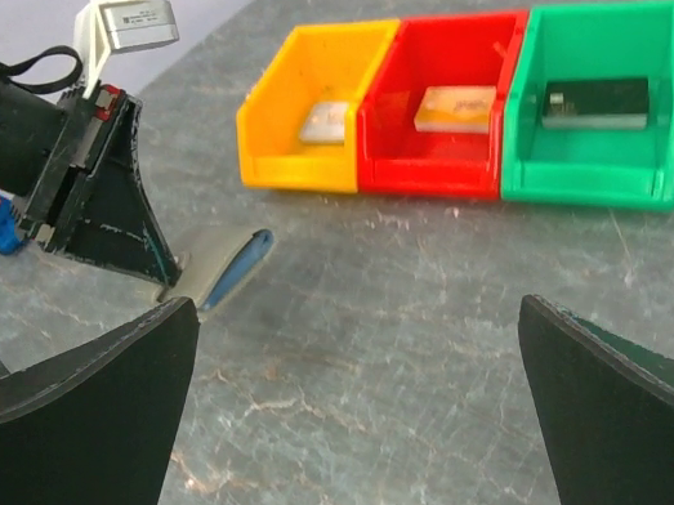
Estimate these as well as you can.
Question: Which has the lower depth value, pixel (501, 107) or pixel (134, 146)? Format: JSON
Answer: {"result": "pixel (134, 146)"}

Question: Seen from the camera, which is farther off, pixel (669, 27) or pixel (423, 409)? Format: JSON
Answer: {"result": "pixel (669, 27)"}

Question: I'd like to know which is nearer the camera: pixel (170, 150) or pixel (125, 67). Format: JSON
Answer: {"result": "pixel (170, 150)"}

